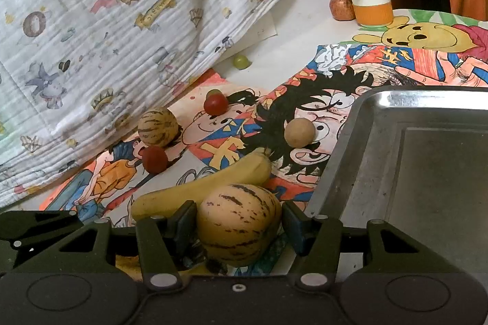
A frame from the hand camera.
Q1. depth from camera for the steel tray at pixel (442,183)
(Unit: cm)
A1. 13.6 centimetres

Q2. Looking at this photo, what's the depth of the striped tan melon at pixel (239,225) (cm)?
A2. 11.5 centimetres

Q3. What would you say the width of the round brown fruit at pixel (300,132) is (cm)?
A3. 2.9 centimetres

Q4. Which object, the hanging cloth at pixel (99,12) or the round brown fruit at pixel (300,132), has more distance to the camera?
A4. the hanging cloth

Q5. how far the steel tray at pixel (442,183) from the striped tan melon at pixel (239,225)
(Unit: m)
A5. 0.144 metres

